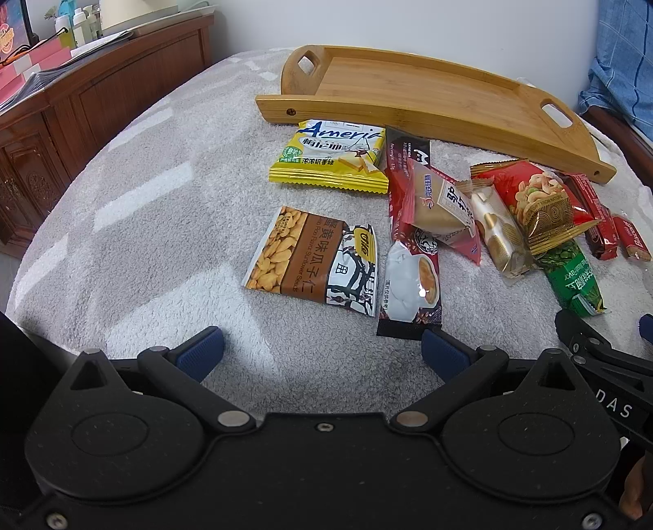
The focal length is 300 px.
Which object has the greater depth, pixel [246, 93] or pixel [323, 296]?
pixel [246, 93]
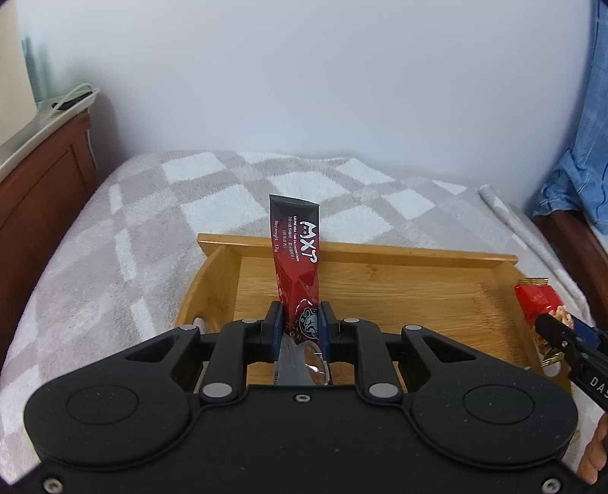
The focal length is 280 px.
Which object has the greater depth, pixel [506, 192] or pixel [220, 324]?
pixel [506, 192]
